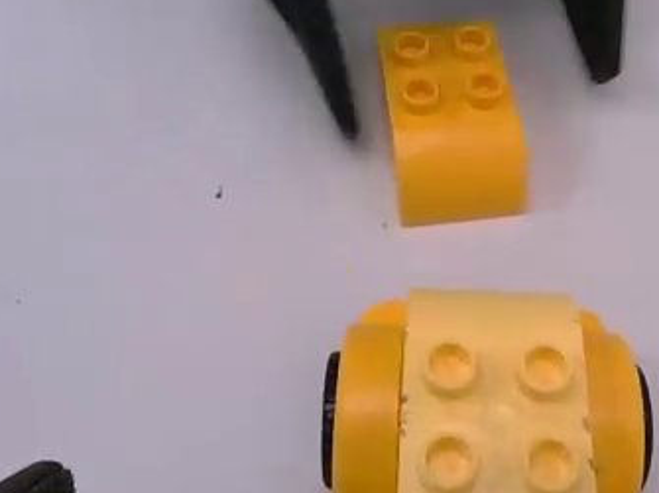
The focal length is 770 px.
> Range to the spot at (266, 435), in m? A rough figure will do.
0.17m.
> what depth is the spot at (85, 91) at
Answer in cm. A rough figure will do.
23cm.
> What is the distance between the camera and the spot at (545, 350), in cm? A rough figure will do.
13cm.
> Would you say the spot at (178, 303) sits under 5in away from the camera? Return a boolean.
False
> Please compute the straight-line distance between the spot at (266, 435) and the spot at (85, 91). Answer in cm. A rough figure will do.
12cm.
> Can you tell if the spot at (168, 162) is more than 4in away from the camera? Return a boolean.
True
